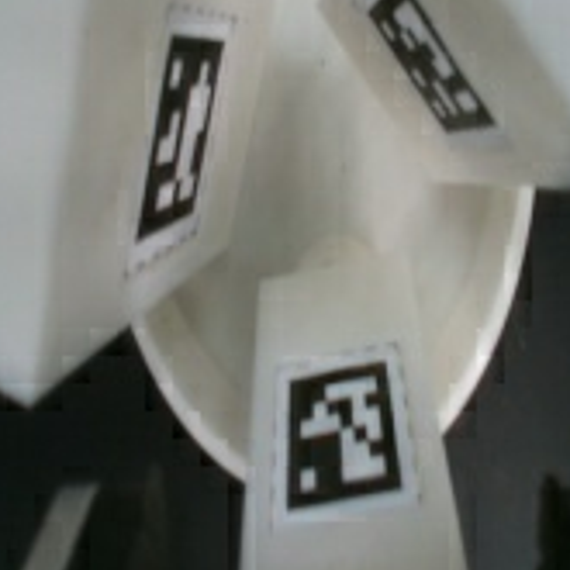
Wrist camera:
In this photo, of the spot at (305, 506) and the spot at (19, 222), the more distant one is the spot at (305, 506).
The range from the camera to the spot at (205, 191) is 12.2 cm.
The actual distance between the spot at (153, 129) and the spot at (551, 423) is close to 13.4 cm.
